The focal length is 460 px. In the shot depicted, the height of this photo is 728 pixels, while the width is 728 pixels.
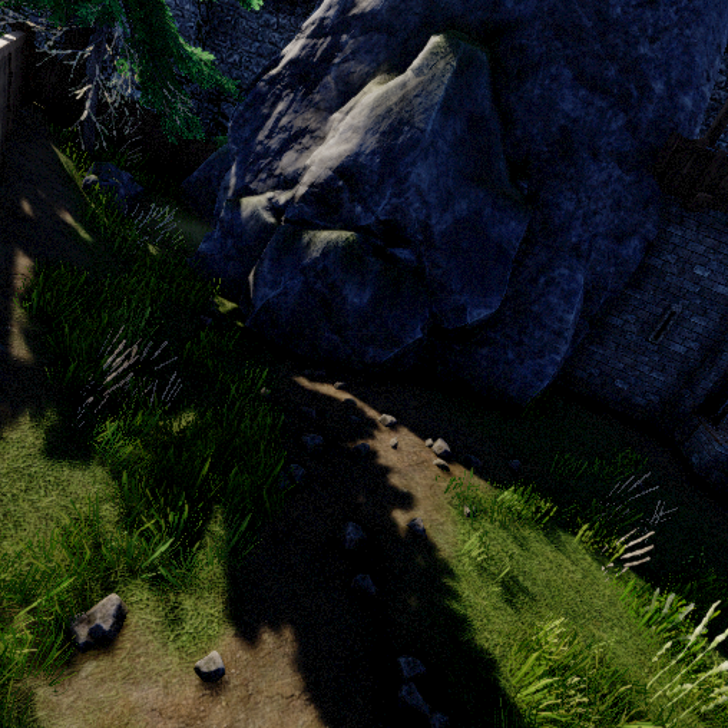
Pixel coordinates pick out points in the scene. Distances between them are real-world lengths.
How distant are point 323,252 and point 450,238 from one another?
2304 millimetres

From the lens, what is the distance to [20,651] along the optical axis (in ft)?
10.1

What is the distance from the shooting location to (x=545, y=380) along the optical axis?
956cm

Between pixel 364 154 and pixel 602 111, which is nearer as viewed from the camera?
pixel 364 154

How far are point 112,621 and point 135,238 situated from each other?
7369 millimetres

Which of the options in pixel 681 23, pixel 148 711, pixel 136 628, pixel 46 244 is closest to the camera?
pixel 148 711

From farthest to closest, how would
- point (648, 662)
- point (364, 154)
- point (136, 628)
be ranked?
1. point (364, 154)
2. point (648, 662)
3. point (136, 628)

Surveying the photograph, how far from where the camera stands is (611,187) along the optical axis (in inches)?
359

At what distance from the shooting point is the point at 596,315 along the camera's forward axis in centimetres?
1046

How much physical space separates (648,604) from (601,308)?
6.46m

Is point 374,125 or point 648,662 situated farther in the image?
point 374,125

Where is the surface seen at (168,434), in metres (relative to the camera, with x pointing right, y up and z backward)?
(-2.30, -0.82, -5.45)

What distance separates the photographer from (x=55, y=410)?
16.1ft

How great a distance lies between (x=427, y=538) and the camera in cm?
541

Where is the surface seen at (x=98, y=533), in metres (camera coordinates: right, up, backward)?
(-2.36, -1.49, -4.15)

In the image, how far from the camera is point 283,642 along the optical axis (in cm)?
401

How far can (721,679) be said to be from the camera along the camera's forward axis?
4.79 meters

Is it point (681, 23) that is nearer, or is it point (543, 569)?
point (543, 569)

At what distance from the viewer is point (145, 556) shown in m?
4.10

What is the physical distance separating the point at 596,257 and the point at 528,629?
7.41 meters

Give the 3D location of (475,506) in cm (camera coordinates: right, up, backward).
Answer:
(141, -179, -591)

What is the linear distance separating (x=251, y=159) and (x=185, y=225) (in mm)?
2990

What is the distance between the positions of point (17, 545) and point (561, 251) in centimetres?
937
